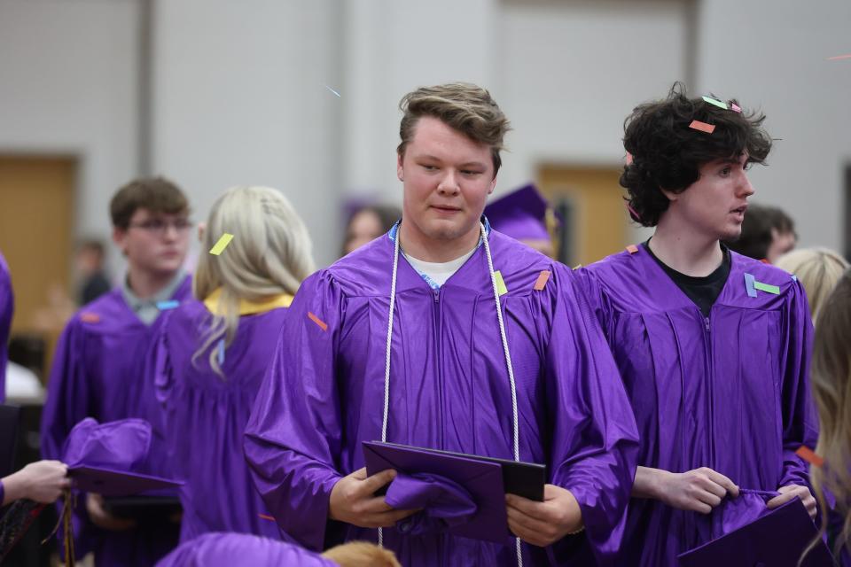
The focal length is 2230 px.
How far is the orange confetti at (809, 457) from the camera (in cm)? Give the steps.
Edges: (798, 448), (821, 465)
Actual size: about 6.1 cm
Size in pixels = sqrt((821 - 798)^2 + (465 - 448)^2) = 29 px
Depth = focal length * actual size / size in pixels = 2230 * 6.1 / 29 = 469.1 cm
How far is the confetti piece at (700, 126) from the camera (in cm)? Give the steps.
Edges: (689, 123), (714, 130)
Actual size: about 7.2 cm
Size in pixels = sqrt((714 - 689)^2 + (130 - 123)^2) = 26 px
Depth = focal length * actual size / size in pixels = 2230 * 7.2 / 26 = 617.5 cm
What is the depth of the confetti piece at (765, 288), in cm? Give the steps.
Edges: (754, 285), (780, 291)
Actual size: about 7.4 cm
Size in pixels = sqrt((780 - 754)^2 + (291 - 285)^2) = 27 px
Depth = focal length * actual size / size in pixels = 2230 * 7.4 / 27 = 611.2 cm
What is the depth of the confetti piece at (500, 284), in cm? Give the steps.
Edges: (496, 270), (504, 295)
Actual size: about 6.7 cm
Size in pixels = sqrt((504 - 496)^2 + (295 - 270)^2) = 26 px
Depth = focal length * actual size / size in pixels = 2230 * 6.7 / 26 = 574.7 cm
